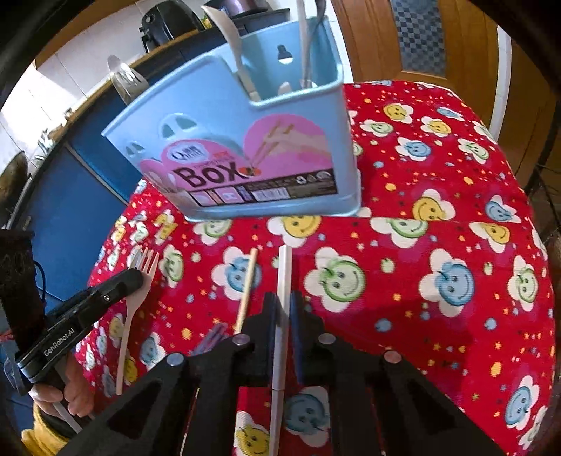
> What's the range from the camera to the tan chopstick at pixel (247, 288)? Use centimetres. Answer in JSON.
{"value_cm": 14.3}
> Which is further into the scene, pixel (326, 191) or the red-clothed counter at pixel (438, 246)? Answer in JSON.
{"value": "pixel (326, 191)"}
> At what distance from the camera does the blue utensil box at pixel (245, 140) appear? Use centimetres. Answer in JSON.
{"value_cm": 10.9}
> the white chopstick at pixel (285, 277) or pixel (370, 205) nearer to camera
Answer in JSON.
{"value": "white chopstick at pixel (285, 277)"}
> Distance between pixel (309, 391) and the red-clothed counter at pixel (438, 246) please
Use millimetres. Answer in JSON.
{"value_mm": 115}
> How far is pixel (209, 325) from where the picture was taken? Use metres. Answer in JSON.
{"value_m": 0.143}
